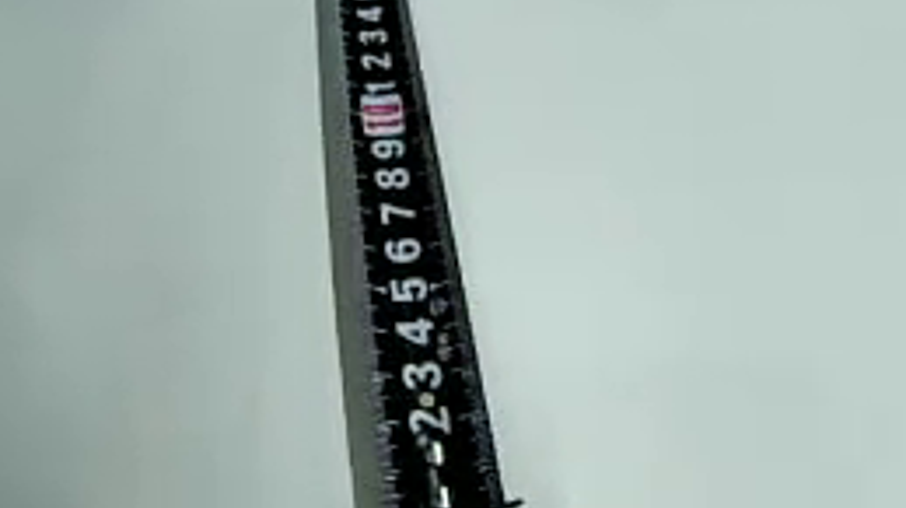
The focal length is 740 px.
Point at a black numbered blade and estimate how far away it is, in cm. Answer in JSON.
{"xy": [425, 404], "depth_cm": 14.7}
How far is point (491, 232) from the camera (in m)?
0.188
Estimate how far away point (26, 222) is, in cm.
17.2
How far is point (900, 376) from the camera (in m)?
0.175
